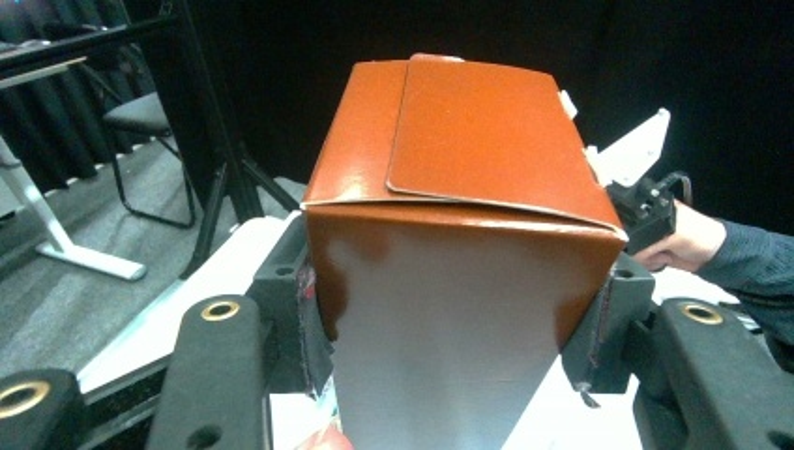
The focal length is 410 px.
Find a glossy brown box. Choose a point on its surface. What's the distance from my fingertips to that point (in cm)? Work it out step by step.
Where the fingertips would meet: pixel (431, 252), depth: about 11.4 cm
Glossy brown box: pixel (467, 233), depth: about 6.8 cm
Ahead = object depth - fingertip depth = 6.8 - 11.4 = -4.6 cm
Right of the fingertips: about 0.2 cm
Down from the fingertips: about -0.6 cm
Straight-line distance = sqrt(ahead^2 + right^2 + down^2) = sqrt((-4.6)^2 + 0.2^2 + (-0.6)^2) = 4.6 cm
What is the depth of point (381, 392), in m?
0.10
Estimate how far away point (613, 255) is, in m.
0.07
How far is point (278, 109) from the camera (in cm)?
156.2
